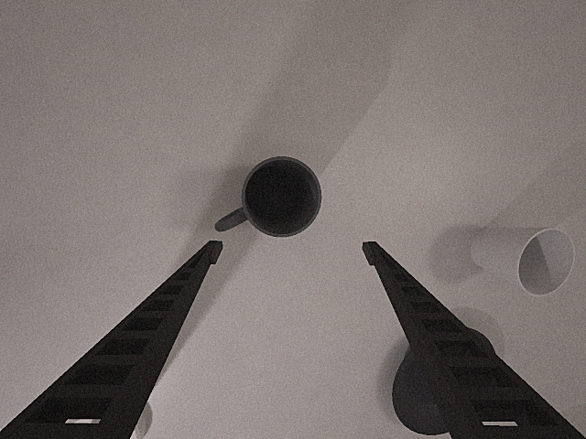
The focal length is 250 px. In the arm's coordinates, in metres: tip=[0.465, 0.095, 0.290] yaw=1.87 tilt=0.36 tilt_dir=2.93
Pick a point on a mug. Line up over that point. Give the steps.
Mug: at (277, 198)
Spot straight below the gripper: (264, 207)
Gap right in the picture ≈ 0.017 m
Gap up in the picture ≈ 0.011 m
Picture right, in the arm's axes = (cos(yaw), sin(yaw)) = (cos(1.87), sin(1.87)) = (-0.295, 0.956)
Picture up, in the arm's axes = (-sin(yaw), cos(yaw)) = (-0.956, -0.295)
Move = gap right × picture right + gap up × picture up = 0.017 × (-0.295, 0.956) + 0.011 × (-0.956, -0.295) = (-0.016, 0.013) m
Goal = tip + move = (0.465, 0.095) + (-0.016, 0.013) = (0.449, 0.108) m
Length of the move = √((-0.016)² + 0.013²) = 0.021 m
Lined up before the move (within 0.02 m)? 0.021 ≥ 0.02, so no
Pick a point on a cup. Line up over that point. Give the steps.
Cup: at (537, 259)
Spot straight below the gripper: (264, 207)
Gap right in the picture ≈ 0.385 m
Gap up in the picture ≈ -0.077 m
Picture right, in the arm's axes = (cos(yaw), sin(yaw)) = (cos(1.87), sin(1.87)) = (-0.295, 0.956)
Picture up, in the arm's axes = (-sin(yaw), cos(yaw)) = (-0.956, -0.295)
Move = gap right × picture right + gap up × picture up = 0.385 × (-0.295, 0.956) + (-0.077) × (-0.956, -0.295) = (-0.040, 0.391) m
Goal = tip + move = (0.465, 0.095) + (-0.040, 0.391) = (0.425, 0.486) m
Length of the move = √((-0.040)² + 0.391²) = 0.393 m
Lined up before the move (within 0.02 m)? 0.393 ≥ 0.02, so no
